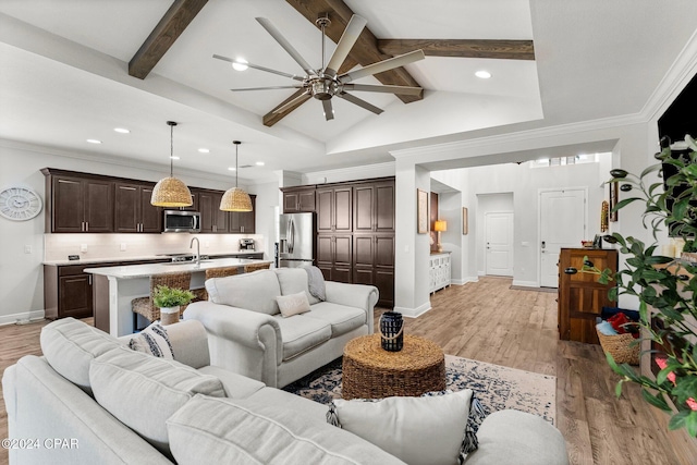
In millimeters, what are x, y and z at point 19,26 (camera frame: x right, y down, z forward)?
(-2415, -1509, 2502)

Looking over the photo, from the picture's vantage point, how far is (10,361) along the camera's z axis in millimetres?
3396

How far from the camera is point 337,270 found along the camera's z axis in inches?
247

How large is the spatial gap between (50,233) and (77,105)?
2721mm

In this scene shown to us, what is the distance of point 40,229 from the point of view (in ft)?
16.9

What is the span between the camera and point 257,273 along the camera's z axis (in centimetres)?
345

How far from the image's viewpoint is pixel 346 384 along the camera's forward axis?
7.60 feet

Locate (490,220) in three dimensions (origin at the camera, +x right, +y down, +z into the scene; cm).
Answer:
(417, -35, 1001)

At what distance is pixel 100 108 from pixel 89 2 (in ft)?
4.61

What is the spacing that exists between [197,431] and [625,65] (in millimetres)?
3586

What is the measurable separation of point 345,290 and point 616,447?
8.14ft

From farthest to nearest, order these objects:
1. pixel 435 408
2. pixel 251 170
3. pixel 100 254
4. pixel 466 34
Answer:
pixel 251 170, pixel 100 254, pixel 466 34, pixel 435 408

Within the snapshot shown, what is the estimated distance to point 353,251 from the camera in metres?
6.08

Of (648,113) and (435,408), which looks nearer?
(435,408)

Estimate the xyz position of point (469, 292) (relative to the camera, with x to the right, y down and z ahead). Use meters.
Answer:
(2.62, 1.29, 7.36)

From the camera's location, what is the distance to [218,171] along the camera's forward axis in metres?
7.26

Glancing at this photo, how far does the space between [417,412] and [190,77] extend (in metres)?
3.79

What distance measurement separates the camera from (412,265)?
5.21 metres

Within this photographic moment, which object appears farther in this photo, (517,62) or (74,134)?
(74,134)

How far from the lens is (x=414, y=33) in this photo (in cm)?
312

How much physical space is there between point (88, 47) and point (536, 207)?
855 cm

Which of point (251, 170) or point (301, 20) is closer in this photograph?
point (301, 20)

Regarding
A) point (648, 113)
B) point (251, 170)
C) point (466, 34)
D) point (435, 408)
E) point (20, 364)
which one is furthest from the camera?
point (251, 170)
